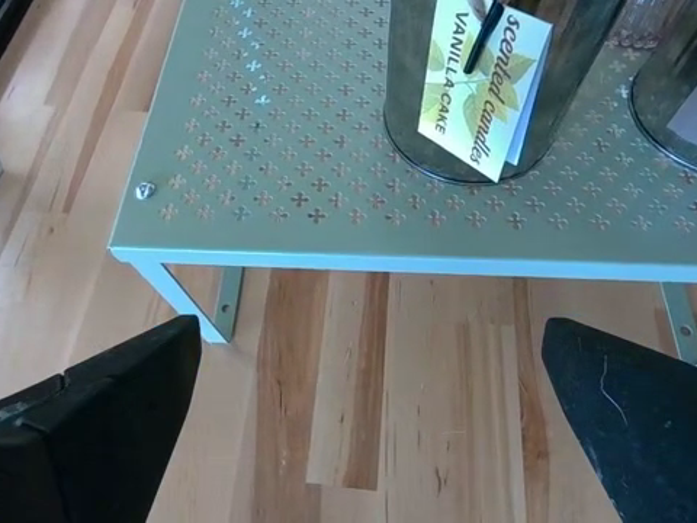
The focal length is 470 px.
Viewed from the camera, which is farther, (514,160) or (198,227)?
(198,227)

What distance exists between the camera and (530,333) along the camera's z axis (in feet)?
1.086

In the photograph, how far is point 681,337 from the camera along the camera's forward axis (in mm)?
324

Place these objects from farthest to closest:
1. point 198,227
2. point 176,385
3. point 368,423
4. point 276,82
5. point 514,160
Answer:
point 368,423 > point 276,82 > point 198,227 > point 514,160 > point 176,385

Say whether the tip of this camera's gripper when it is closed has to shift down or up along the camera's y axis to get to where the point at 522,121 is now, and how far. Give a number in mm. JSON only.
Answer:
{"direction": "up", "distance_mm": 62}

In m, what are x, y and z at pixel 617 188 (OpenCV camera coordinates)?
(0.112, -0.030, 0.198)

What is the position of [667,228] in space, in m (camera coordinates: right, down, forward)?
(0.126, -0.013, 0.189)

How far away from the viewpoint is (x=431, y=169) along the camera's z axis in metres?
0.199

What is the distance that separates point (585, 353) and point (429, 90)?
0.101m

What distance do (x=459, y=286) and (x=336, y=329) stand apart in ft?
0.314

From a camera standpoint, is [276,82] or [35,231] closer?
[276,82]

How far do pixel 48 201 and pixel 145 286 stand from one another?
0.132 meters

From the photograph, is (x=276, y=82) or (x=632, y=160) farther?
(x=276, y=82)

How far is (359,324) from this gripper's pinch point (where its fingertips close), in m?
0.228

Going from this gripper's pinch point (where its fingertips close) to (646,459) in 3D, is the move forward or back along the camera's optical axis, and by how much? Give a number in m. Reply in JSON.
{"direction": "back", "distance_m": 0.031}

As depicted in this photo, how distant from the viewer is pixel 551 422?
0.303m

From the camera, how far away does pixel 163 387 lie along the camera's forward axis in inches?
3.41

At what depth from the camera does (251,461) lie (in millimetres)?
295

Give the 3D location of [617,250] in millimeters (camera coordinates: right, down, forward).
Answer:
(104, -4, 185)

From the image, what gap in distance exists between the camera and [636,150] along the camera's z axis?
207 mm

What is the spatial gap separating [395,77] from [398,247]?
0.065 metres

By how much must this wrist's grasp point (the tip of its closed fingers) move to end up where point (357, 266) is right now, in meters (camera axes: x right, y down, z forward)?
(-0.002, -0.018, 0.084)

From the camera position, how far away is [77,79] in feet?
1.524

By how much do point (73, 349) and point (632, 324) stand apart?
398mm

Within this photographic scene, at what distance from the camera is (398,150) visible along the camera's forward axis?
0.209m

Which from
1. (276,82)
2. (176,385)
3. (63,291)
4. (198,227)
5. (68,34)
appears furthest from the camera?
(68,34)

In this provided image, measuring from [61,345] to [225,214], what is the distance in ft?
0.730
